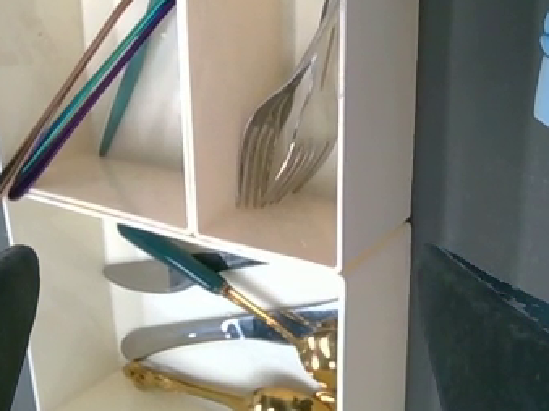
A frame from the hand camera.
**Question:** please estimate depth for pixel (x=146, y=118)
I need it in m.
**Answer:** ~0.373 meters

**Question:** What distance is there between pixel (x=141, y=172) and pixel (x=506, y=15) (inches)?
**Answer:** ~8.4 inches

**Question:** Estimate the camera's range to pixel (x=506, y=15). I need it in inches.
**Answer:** ~9.9 inches

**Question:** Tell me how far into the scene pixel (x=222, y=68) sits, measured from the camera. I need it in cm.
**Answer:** ~27.3 centimeters

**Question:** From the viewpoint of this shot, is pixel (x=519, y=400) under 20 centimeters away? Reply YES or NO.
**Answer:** YES

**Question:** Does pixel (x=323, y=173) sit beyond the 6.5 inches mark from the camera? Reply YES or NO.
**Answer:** YES

